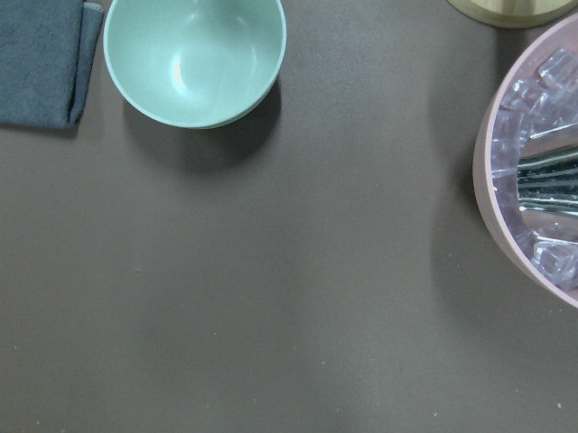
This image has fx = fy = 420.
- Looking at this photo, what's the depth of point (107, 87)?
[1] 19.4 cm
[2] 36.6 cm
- [2]
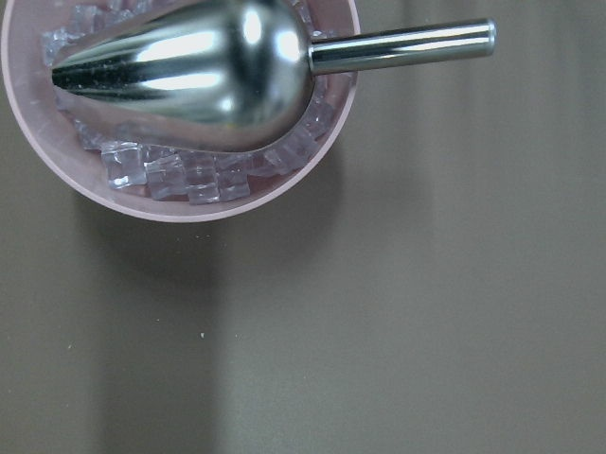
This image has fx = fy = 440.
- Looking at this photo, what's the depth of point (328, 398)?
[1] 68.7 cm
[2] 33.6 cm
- [2]
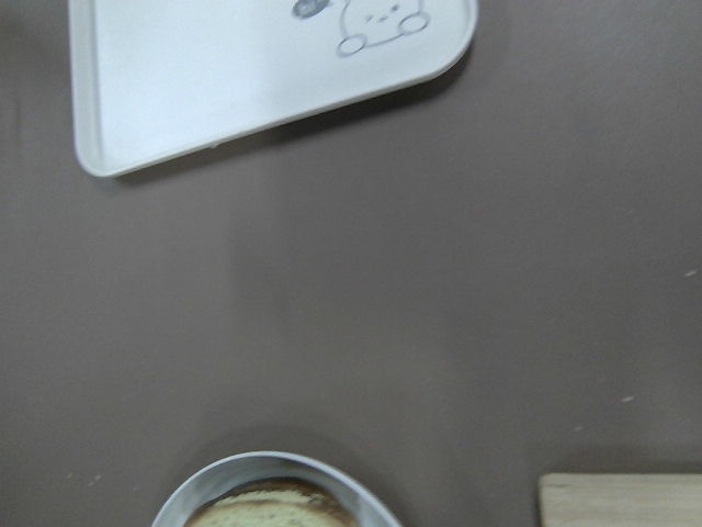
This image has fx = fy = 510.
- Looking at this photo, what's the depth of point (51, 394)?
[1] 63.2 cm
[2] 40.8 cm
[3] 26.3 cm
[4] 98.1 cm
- [2]
